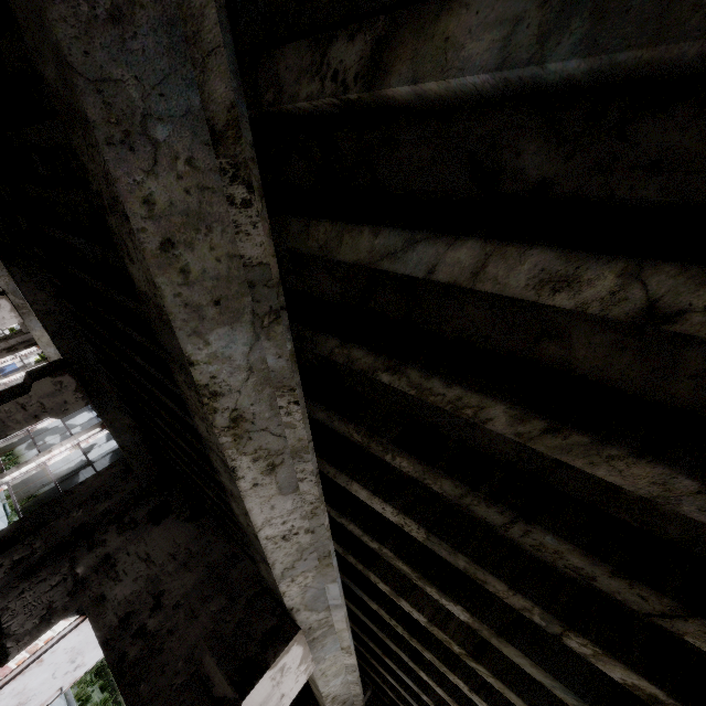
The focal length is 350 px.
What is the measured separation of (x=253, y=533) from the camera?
220 cm

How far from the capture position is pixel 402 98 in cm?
103

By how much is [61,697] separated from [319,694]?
11021mm

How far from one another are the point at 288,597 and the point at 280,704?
0.99 meters

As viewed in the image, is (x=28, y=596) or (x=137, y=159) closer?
(x=137, y=159)

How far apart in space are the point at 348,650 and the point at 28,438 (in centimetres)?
3105

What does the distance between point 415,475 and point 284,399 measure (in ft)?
2.46

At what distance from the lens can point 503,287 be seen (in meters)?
1.02

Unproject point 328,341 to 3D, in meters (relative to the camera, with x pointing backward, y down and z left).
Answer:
(-1.71, -0.06, 0.12)

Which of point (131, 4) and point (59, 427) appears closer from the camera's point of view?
point (131, 4)

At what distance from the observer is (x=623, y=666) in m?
1.40

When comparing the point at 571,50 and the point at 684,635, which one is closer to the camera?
the point at 571,50

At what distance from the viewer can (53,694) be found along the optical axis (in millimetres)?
6141

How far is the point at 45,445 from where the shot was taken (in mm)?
23906

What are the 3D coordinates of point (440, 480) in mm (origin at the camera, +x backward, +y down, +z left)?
(-1628, 588, -404)

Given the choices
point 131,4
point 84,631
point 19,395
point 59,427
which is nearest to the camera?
point 131,4

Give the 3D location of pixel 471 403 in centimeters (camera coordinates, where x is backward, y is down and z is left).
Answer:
(-129, 18, -43)

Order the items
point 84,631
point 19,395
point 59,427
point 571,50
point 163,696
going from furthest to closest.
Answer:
1. point 59,427
2. point 84,631
3. point 19,395
4. point 163,696
5. point 571,50

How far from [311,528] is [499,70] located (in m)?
2.47

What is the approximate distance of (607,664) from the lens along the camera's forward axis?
4.79ft

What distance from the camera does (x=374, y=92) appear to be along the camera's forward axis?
1.01 metres

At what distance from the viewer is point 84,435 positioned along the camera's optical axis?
9695mm

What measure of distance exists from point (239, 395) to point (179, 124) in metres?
1.06
